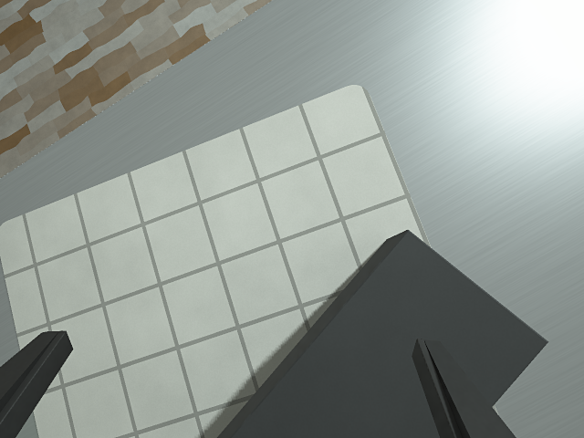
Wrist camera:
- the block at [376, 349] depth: 13.7cm
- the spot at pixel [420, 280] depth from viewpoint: 13.8cm
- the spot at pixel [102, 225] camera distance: 24.2cm
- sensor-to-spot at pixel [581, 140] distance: 20.6cm
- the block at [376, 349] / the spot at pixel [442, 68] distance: 17.6cm
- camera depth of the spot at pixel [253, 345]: 21.9cm
